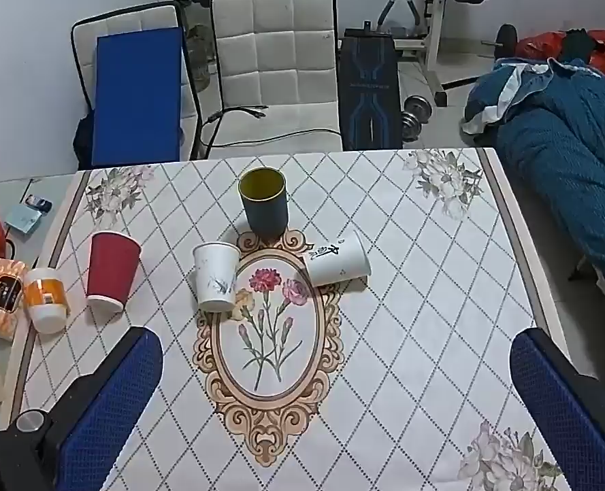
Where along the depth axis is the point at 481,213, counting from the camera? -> I'd say 72.7cm.
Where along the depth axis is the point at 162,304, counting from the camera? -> I'd say 66.1cm.
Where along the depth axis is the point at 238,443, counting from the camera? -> I'd say 52.7cm.
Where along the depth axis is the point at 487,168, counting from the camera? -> I'd say 79.2cm.
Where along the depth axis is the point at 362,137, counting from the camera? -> I'd say 177.3cm.
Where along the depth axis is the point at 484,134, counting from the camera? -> I'd say 179.5cm.
